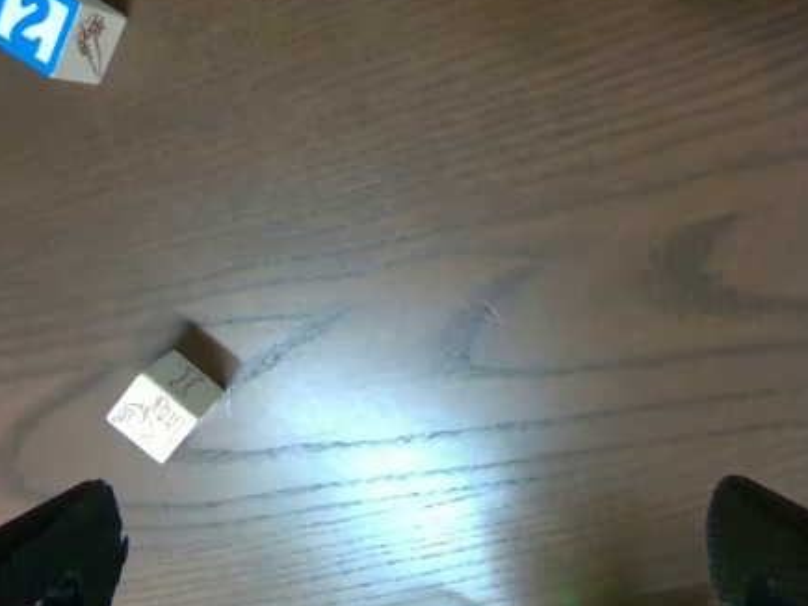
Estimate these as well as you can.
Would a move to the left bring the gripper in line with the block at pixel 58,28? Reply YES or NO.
YES
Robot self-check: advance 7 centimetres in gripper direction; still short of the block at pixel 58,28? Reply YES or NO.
YES
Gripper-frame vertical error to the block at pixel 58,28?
up 7.2 centimetres
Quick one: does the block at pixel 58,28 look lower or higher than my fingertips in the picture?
higher
